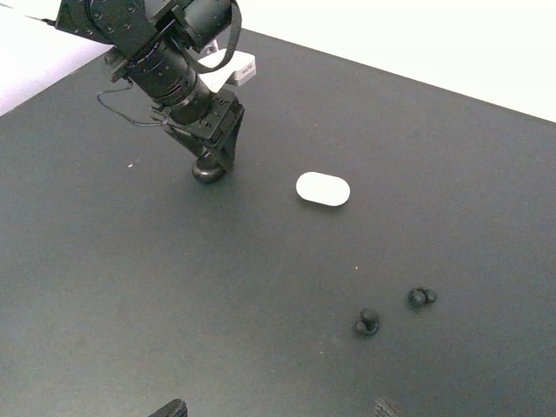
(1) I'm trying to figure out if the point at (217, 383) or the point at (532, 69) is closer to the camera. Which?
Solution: point at (217, 383)
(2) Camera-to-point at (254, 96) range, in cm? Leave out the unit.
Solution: 62.7
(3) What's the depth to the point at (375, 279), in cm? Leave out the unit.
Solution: 41.7
